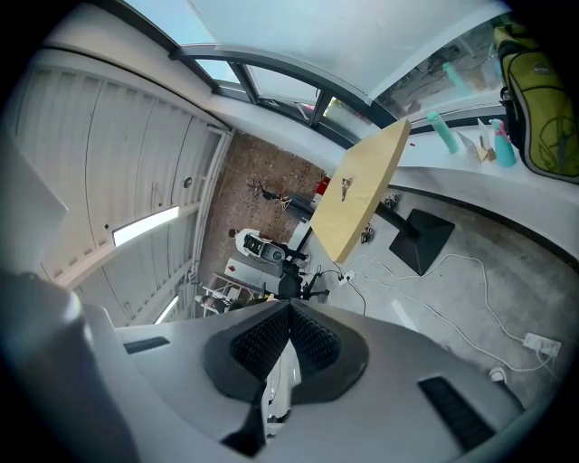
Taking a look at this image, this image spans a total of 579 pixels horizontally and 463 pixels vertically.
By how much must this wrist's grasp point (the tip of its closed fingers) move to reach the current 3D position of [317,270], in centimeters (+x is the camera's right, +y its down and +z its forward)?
(41.6, 56.9, 196.5)

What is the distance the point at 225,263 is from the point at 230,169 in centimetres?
247.1

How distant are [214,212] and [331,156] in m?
2.827

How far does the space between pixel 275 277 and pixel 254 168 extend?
96.13 inches

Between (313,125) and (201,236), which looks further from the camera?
(201,236)

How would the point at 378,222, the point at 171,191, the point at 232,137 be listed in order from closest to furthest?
the point at 378,222, the point at 171,191, the point at 232,137

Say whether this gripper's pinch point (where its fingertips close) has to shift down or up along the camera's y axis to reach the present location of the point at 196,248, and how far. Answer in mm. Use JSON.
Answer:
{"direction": "down", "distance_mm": 383}

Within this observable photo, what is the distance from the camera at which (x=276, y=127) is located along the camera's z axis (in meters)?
1.566

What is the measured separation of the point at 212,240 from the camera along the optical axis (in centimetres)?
333.2

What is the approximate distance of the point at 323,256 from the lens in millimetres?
2110

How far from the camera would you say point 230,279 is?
3.729 meters

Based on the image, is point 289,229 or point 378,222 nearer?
point 378,222

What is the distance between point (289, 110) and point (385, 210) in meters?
1.694

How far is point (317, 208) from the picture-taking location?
3.260 feet

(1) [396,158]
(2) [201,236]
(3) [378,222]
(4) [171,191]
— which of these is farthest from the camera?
(2) [201,236]

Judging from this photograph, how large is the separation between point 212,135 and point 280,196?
6.520ft

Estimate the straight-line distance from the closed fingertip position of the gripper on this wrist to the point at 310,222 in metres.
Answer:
0.936

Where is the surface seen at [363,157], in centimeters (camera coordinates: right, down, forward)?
(34.8, -35.8, 57.9)

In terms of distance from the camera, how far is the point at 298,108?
4.568ft

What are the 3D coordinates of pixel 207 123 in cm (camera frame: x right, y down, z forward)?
(-157.8, -202.2, 194.2)

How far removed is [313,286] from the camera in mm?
2002

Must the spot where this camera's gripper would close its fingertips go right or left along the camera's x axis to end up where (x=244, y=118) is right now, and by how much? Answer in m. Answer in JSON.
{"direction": "left", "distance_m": 0.632}

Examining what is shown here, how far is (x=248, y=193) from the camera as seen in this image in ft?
9.607

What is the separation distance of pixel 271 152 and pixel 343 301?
2.904 metres

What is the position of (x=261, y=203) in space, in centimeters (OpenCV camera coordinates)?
(-69.2, -61.1, 301.4)

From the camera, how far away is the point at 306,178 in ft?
9.274
